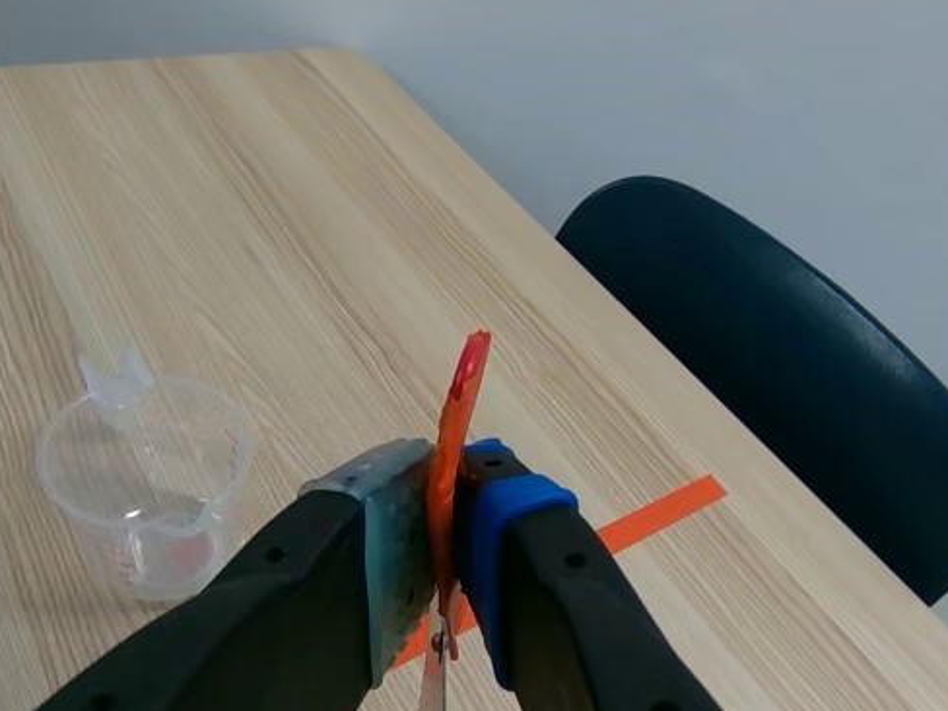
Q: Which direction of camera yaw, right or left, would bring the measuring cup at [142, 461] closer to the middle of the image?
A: left
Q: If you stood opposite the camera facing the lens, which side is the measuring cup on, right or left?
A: right
